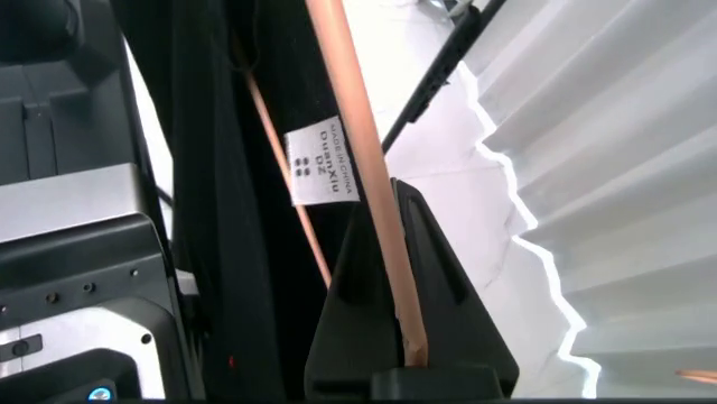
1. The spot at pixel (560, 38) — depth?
1.164 metres.
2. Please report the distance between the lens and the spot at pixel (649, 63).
0.959 metres.
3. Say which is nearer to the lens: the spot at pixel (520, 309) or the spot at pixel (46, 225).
The spot at pixel (46, 225).
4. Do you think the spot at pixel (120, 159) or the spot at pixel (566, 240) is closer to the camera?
The spot at pixel (120, 159).
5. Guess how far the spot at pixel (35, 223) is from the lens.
0.283 metres.
